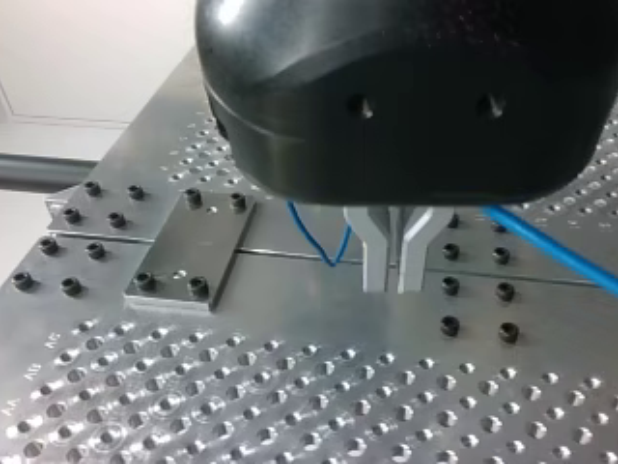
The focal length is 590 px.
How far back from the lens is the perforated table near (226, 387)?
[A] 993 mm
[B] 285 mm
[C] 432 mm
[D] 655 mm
B

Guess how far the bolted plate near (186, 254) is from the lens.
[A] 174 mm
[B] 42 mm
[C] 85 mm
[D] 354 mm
D

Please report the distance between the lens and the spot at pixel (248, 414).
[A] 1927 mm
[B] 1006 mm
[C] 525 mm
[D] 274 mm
D

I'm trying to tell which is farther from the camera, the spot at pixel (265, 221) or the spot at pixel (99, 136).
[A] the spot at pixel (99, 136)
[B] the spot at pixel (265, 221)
A

